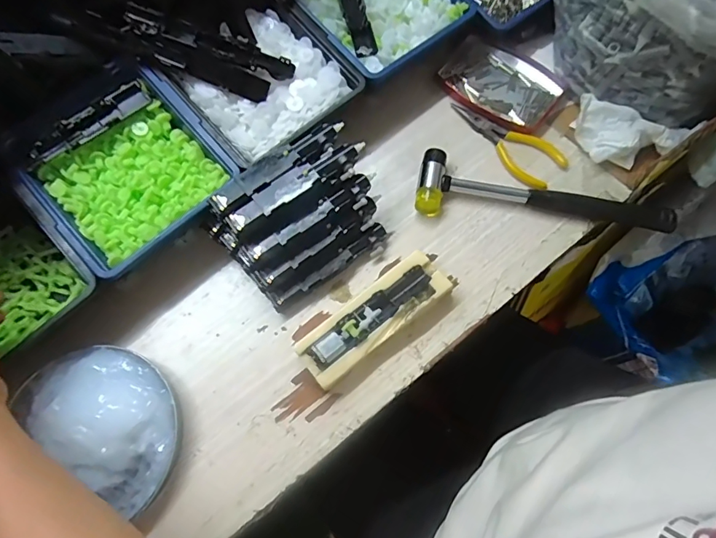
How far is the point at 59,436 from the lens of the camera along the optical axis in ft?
1.127

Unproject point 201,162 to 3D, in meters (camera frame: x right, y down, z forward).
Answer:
(-0.140, -0.095, 0.413)

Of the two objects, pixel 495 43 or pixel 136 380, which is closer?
pixel 136 380

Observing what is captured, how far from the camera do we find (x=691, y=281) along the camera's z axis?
2.929ft

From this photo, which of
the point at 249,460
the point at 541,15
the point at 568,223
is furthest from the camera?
the point at 541,15

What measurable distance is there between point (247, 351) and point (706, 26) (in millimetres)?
445

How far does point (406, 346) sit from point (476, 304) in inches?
2.90

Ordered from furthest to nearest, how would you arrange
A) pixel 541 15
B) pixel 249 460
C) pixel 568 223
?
pixel 541 15, pixel 568 223, pixel 249 460

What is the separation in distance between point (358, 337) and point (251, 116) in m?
0.229

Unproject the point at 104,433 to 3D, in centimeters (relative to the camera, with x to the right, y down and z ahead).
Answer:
(-19.1, 12.4, 34.7)

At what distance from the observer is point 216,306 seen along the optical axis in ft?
1.363

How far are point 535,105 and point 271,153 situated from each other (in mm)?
283

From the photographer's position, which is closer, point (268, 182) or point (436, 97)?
point (268, 182)

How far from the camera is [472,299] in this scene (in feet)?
1.344

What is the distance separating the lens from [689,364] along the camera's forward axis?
79.5 cm

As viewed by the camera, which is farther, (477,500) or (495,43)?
(495,43)

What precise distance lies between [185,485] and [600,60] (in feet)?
1.675

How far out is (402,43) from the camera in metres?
0.464

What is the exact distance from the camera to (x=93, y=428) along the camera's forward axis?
0.344 meters

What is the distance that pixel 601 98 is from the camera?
0.452m

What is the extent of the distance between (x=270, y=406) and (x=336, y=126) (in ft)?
0.794

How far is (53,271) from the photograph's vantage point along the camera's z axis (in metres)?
0.419

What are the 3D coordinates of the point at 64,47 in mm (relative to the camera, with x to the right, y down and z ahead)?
(-250, -188, 392)
